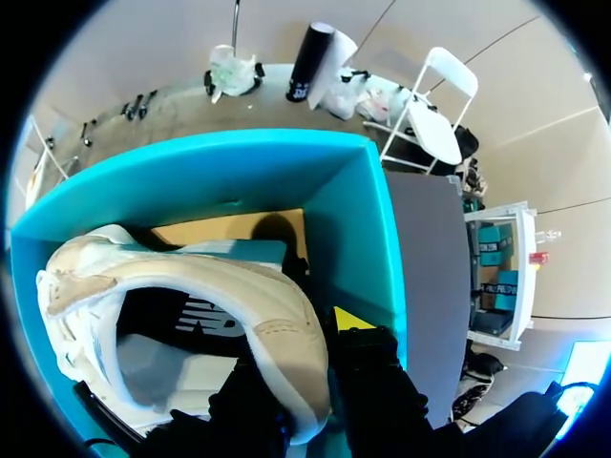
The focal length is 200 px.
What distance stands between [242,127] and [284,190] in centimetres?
108.0

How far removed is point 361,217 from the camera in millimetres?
103

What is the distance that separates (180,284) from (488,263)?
1.348 metres

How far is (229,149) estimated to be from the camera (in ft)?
0.242

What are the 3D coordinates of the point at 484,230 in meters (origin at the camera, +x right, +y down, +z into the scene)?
(0.987, -0.025, 0.904)

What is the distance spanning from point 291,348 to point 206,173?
0.091m

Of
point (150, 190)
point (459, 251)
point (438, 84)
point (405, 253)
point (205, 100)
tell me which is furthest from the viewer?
point (438, 84)

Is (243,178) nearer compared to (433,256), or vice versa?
(243,178)

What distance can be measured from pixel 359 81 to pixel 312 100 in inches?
22.74

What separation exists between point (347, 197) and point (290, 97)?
127.5 centimetres

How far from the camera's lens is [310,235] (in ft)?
0.631

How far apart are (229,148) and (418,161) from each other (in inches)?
60.62

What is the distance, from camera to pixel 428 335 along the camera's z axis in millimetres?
266

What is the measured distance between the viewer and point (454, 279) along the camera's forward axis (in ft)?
0.975

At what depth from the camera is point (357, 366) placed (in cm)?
6.5

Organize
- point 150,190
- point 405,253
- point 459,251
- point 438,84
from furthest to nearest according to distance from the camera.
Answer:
point 438,84, point 459,251, point 405,253, point 150,190

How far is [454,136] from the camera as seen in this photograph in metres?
0.908

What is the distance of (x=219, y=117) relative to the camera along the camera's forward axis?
36.49 inches

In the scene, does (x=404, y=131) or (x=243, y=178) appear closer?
(x=243, y=178)

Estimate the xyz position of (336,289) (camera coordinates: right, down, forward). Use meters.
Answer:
(0.013, 0.042, 0.148)

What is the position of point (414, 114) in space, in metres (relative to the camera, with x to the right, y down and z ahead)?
(0.492, -0.622, 0.816)

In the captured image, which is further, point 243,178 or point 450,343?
point 450,343

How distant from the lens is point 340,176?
0.119 metres
